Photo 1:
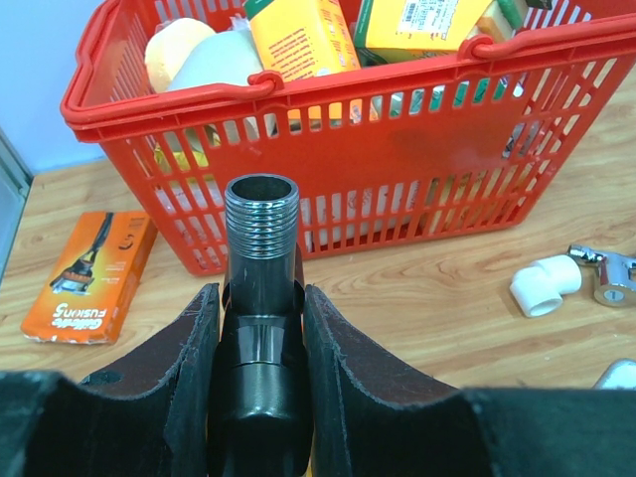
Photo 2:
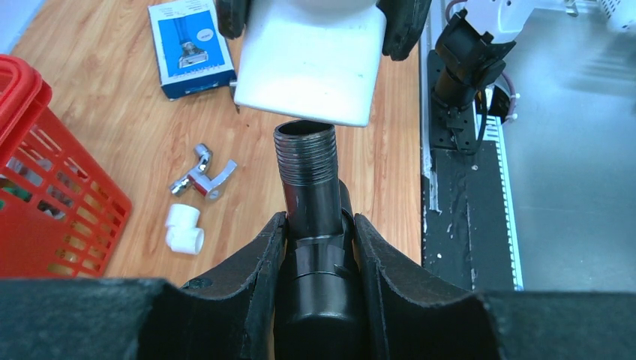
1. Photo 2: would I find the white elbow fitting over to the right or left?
Left
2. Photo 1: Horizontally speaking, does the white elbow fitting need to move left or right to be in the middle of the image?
Left
